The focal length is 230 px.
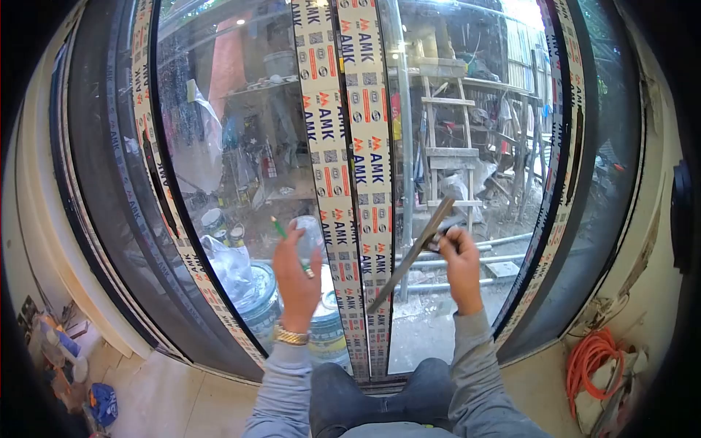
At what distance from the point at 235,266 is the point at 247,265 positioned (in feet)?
0.160

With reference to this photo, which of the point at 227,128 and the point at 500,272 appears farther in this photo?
the point at 227,128

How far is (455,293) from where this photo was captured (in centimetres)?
33.6

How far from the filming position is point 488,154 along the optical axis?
2.865 meters

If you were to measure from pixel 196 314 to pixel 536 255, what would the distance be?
1.079 metres

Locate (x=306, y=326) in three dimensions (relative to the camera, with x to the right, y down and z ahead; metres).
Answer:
(-0.071, 0.188, 0.350)

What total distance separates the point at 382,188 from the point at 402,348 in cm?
115.4

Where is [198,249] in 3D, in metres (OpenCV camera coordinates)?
(-0.322, 0.070, 0.405)

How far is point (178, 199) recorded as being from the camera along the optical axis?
1.133ft

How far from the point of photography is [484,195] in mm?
2542

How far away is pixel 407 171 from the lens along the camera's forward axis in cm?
101.5

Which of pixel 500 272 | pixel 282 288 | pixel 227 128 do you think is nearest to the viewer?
pixel 282 288

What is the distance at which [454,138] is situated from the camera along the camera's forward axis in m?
2.230

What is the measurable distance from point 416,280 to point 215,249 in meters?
1.427

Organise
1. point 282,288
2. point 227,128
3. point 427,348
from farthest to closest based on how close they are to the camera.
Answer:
point 227,128
point 427,348
point 282,288

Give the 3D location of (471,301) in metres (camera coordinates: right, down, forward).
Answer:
(0.208, 0.142, 0.316)

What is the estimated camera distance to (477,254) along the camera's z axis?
1.103 feet

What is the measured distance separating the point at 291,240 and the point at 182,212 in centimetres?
24.4

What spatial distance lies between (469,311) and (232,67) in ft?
7.661

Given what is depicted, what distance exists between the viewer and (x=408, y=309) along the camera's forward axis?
1.411 m

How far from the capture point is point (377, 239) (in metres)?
0.444
